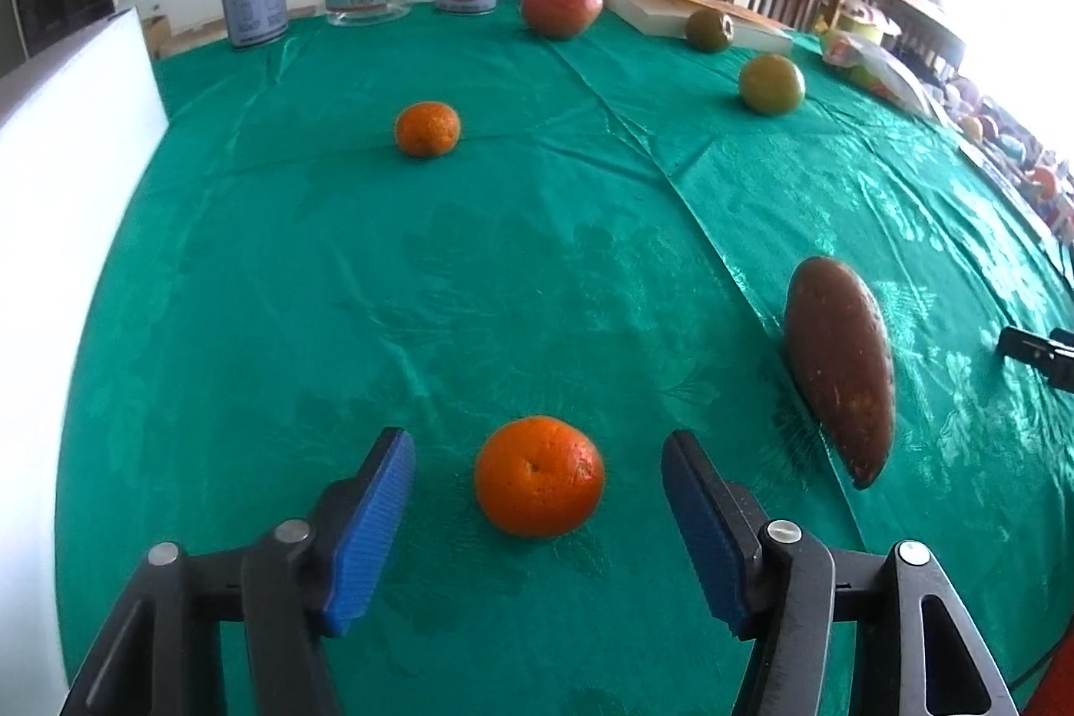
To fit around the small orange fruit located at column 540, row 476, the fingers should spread 3 centimetres.
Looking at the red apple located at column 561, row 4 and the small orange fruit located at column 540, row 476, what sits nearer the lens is the small orange fruit.
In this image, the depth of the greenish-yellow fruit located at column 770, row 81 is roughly 29 centimetres.
